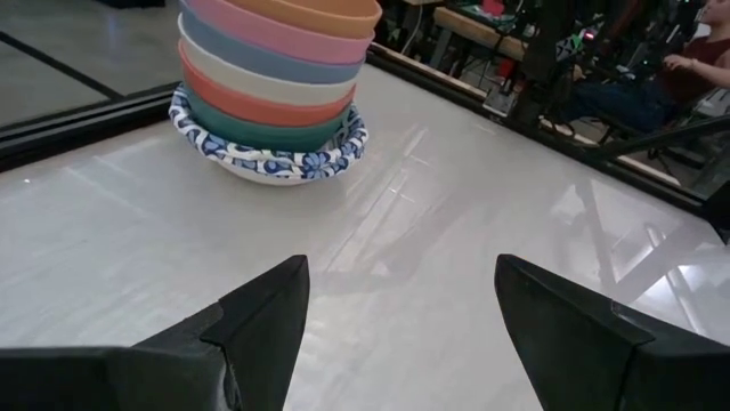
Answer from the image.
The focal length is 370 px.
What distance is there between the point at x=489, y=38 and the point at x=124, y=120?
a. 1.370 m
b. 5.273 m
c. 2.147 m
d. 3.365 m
c
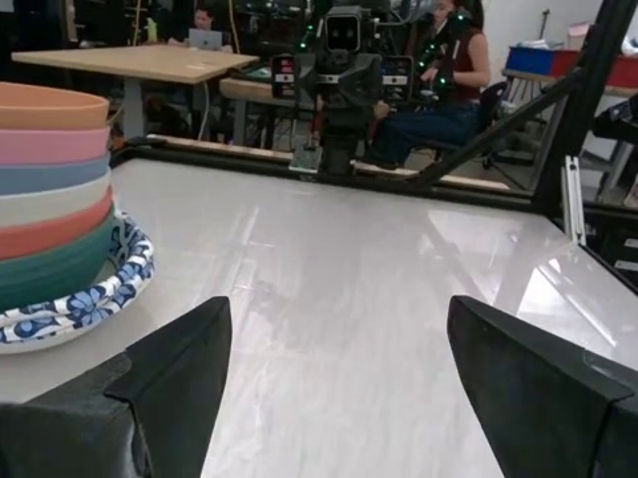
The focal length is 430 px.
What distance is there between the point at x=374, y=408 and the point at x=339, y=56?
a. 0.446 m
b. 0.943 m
a
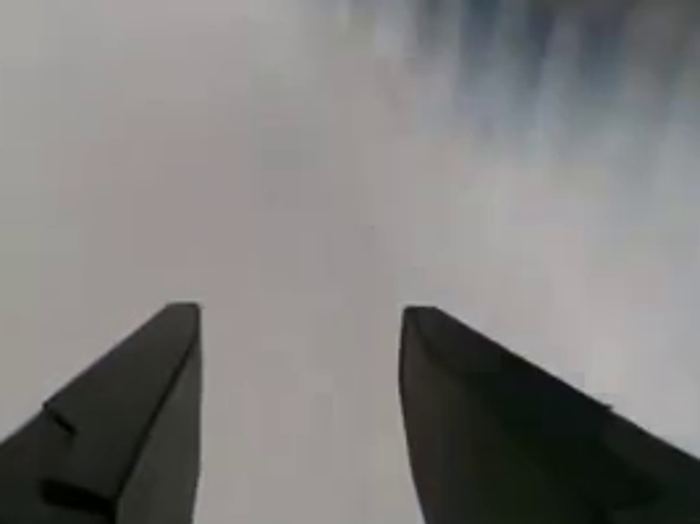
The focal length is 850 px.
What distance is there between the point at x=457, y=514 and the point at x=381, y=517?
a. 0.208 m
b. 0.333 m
a
